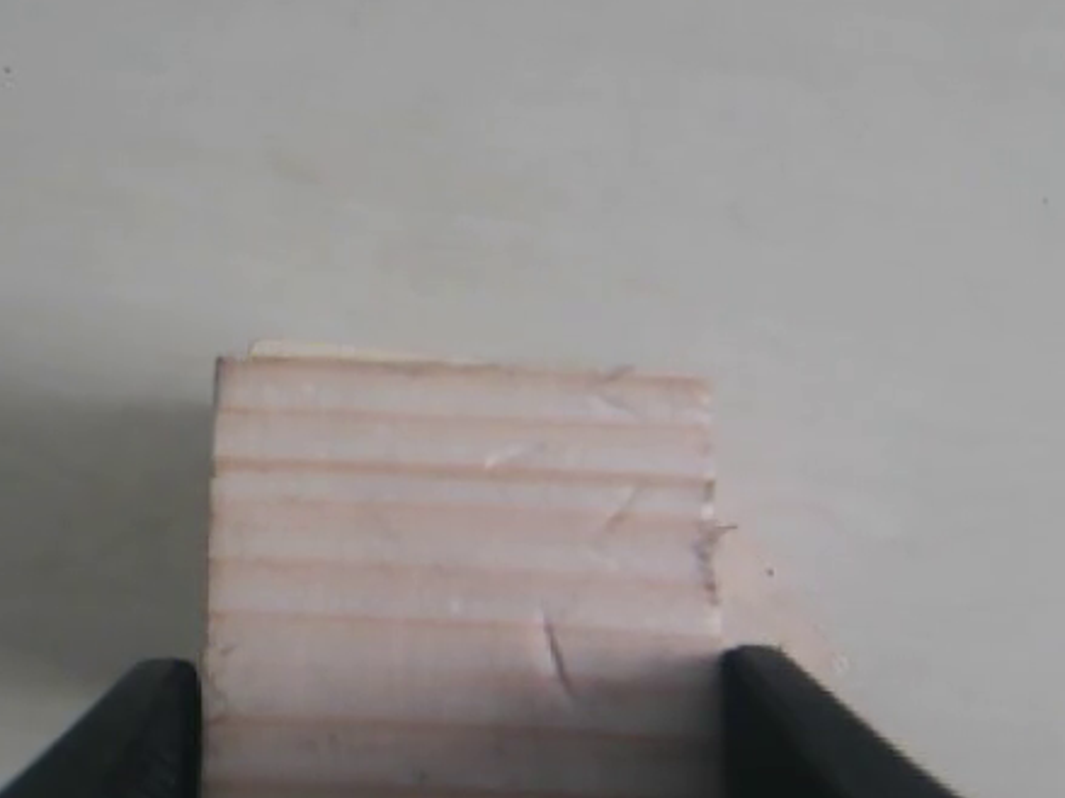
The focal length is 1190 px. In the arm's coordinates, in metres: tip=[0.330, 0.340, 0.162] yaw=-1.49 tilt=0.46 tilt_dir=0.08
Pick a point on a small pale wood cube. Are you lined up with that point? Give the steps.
Small pale wood cube: pixel (464, 617)
Spot straight below the gripper: (458, 748)
Error right in the image ≈ 0.000 m
Error up in the image ≈ 0.014 m
Image right, in the arm's axes = (cos(yaw), sin(yaw)) = (cos(-1.49), sin(-1.49)) = (0.081, -0.997)
Image up, in the arm's axes = (-sin(yaw), cos(yaw)) = (0.997, 0.081)
Move = error right × image right + error up × image up = 0.000 × (0.081, -0.997) + 0.014 × (0.997, 0.081) = (0.014, 0.001) m
Goal = tip + move = (0.330, 0.340) + (0.014, 0.001) = (0.344, 0.341) m
Distance to move = √(0.014² + 0.001²) = 0.014 m
Lined up (within 0.02 m)? 0.014 < 0.02, so yes
